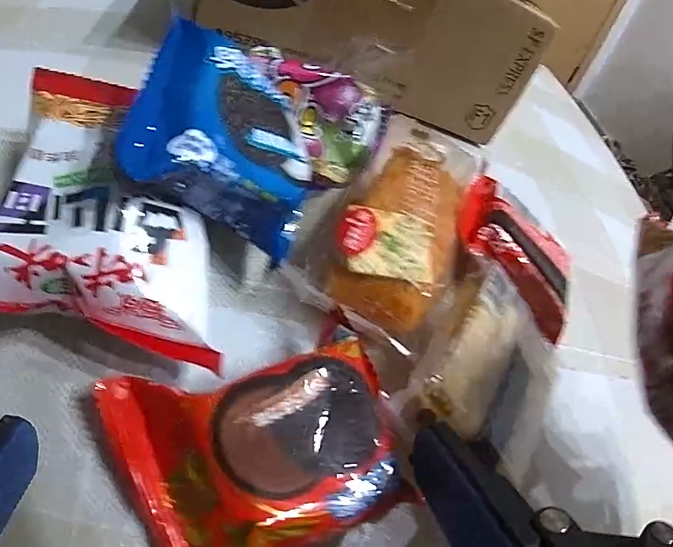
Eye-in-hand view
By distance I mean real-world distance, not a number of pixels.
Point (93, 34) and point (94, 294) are 22 cm apart.
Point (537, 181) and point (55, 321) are 31 cm apart.
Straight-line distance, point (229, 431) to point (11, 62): 24 cm.
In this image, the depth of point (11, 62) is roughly 19 cm.
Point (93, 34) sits 23 cm from the camera.
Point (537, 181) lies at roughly 30 cm from the camera.
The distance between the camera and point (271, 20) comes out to 22 cm.
